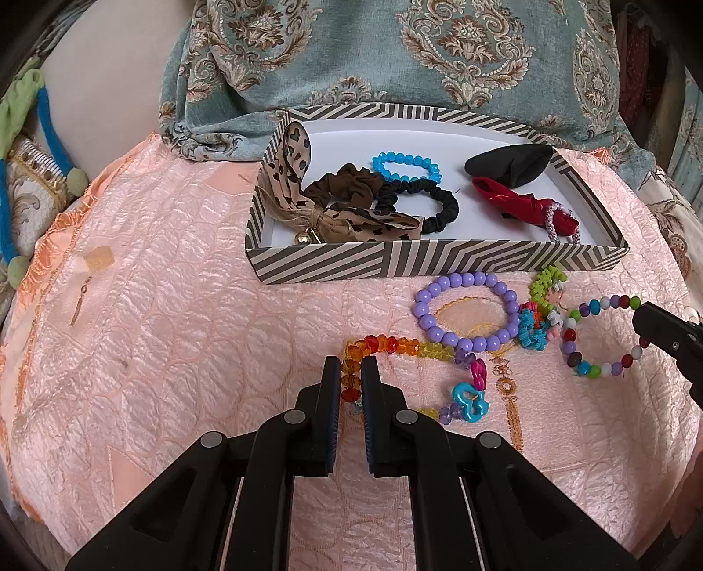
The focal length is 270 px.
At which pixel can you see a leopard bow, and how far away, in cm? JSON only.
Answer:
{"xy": [299, 193], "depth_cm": 17.7}

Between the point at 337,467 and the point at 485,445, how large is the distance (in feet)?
0.242

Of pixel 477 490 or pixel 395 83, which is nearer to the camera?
pixel 477 490

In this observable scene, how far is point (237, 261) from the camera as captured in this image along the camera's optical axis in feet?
0.594

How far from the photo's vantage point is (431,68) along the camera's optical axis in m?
0.262

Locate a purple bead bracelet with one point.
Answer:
(466,312)

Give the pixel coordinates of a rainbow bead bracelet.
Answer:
(396, 345)

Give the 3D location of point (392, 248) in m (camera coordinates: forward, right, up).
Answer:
(0.144, 0.022, 0.025)

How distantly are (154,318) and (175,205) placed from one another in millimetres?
120

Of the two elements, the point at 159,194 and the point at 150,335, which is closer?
the point at 150,335

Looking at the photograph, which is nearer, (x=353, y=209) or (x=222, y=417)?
(x=222, y=417)

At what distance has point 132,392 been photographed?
0.111 metres

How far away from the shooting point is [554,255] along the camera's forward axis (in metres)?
0.154

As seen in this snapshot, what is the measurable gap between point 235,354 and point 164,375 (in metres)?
0.048

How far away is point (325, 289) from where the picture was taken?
16.5 cm

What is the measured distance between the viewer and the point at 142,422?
105 millimetres

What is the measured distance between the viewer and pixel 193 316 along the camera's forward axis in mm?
151

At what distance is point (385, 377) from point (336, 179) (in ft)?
0.484

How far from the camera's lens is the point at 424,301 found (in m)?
0.159

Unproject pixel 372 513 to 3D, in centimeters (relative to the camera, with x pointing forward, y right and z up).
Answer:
(9.3, 0.9, -9.9)

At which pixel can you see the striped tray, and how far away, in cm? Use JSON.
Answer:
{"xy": [440, 259], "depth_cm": 15.6}
